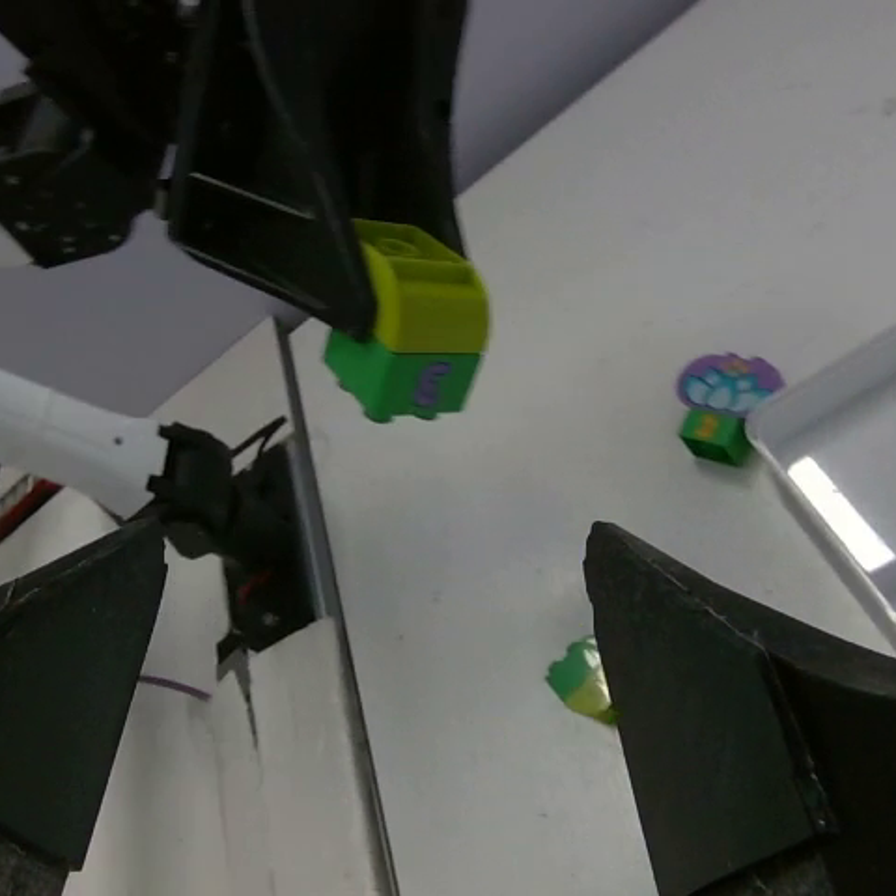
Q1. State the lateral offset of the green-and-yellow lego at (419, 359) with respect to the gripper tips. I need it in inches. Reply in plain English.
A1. The lateral shift required before the jaws line up with the green-and-yellow lego at (419, 359) is 0.4 inches right.

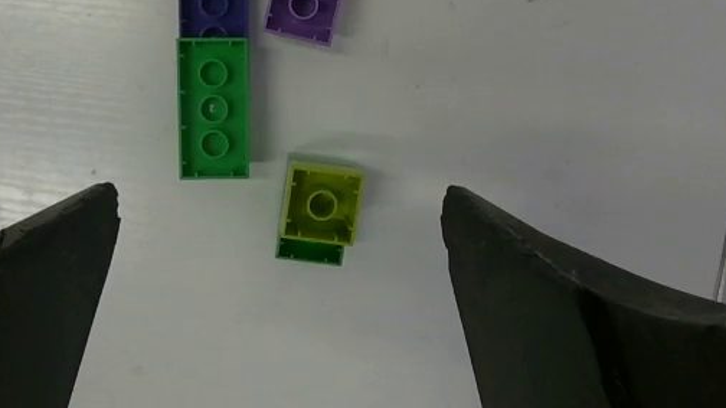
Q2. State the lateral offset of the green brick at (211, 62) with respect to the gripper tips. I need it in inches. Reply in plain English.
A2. The lateral shift required before the jaws line up with the green brick at (211, 62) is 1.4 inches left.

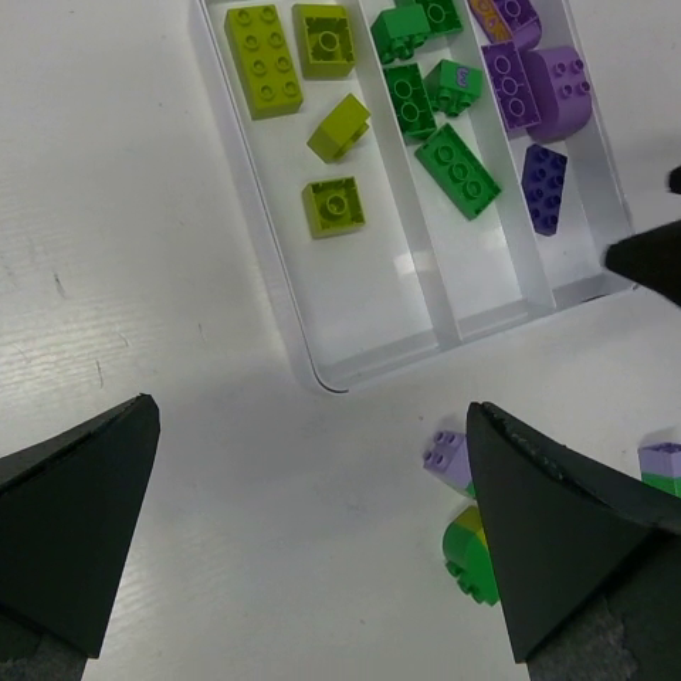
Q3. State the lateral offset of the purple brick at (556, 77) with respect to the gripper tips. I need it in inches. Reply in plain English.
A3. The lateral shift required before the jaws line up with the purple brick at (556, 77) is 6.4 inches right.

